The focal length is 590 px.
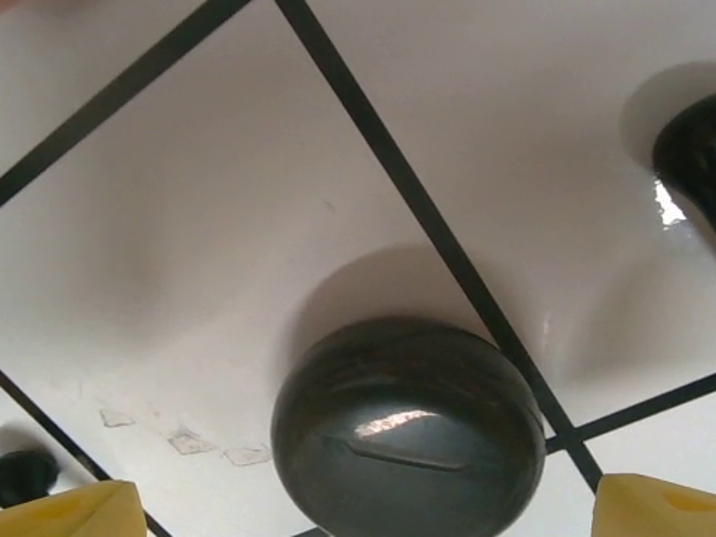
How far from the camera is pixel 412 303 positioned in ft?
0.351

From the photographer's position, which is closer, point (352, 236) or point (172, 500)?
point (352, 236)

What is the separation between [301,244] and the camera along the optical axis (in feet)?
0.343

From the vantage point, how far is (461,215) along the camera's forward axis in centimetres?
9.9

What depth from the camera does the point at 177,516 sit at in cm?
14.0

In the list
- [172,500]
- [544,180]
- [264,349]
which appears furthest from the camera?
[172,500]

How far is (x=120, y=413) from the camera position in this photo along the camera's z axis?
127 millimetres

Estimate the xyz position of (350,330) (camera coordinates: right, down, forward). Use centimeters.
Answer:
(-0.1, 1.1, 10.9)

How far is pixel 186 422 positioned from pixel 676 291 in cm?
10.0

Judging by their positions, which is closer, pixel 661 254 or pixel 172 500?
pixel 661 254

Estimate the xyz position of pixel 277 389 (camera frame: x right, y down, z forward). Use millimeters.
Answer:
(-16, 25, 119)

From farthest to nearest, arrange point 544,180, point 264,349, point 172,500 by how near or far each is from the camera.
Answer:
1. point 172,500
2. point 264,349
3. point 544,180

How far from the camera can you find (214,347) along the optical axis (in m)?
0.117

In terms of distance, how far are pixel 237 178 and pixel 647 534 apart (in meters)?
0.081

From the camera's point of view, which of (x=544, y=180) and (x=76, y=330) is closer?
(x=544, y=180)

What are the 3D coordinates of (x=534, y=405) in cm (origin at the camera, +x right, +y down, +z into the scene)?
(3.1, 2.4, 10.1)

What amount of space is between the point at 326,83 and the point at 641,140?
0.161 feet

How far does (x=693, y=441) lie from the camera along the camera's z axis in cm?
11.2

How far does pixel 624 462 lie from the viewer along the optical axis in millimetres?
117

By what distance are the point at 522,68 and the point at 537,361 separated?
5.2cm

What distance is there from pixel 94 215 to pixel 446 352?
0.224ft

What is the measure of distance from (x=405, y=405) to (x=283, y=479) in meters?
0.031

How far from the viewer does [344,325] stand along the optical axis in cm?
11.1
